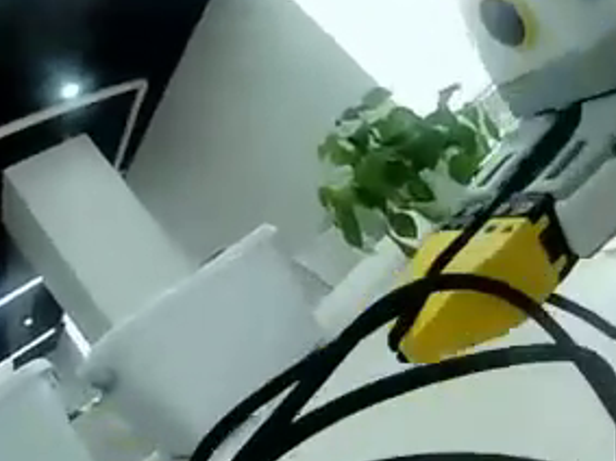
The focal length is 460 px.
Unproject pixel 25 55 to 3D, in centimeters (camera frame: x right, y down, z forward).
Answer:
(-165.3, -115.9, 231.0)

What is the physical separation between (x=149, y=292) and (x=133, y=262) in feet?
0.794

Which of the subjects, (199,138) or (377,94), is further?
(199,138)

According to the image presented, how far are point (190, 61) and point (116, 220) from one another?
1411 mm

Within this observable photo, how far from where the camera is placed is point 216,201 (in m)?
3.931

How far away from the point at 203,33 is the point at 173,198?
5.632 ft

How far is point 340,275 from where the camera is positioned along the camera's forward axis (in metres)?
1.585

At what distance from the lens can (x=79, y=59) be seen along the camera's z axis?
272.7cm

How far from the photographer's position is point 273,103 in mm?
3141

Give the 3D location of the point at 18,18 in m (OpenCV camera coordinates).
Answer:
(-1.539, -1.296, 2.054)

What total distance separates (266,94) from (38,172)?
1.723 m

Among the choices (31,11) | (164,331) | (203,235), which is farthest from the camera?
(203,235)

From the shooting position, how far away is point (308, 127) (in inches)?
120.43

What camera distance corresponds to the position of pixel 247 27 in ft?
9.687

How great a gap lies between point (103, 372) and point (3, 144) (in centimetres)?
294.5

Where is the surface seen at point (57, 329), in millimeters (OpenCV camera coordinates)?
(-2970, 1173, 4819)

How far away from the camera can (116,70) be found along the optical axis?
3.116m

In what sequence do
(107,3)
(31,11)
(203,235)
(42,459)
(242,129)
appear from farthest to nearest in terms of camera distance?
(203,235) > (242,129) > (107,3) > (31,11) > (42,459)

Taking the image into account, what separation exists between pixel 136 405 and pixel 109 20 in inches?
109.46

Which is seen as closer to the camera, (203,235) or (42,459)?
(42,459)

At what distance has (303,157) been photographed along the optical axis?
3196 millimetres

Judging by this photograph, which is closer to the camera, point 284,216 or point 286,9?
point 286,9

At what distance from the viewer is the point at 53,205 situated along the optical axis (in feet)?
9.121
